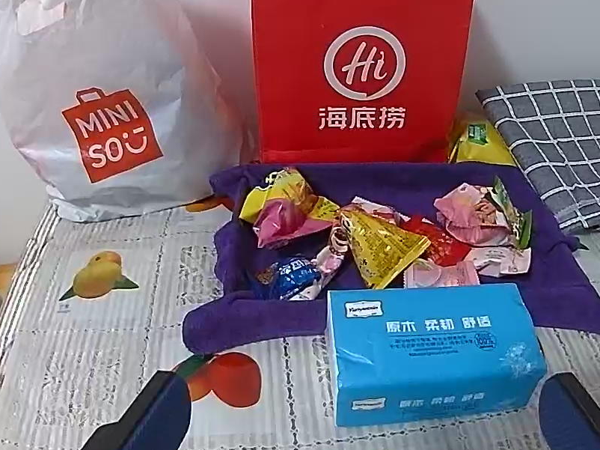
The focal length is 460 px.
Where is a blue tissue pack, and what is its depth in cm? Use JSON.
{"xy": [411, 353], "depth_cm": 30.8}
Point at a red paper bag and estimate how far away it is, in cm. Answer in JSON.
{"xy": [357, 31], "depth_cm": 42.1}
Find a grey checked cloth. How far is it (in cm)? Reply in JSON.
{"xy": [598, 150], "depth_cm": 57.8}
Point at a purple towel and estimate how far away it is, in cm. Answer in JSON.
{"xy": [557, 292], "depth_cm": 39.0}
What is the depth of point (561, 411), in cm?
9.8
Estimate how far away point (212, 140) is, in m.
0.47
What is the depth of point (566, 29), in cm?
58.7
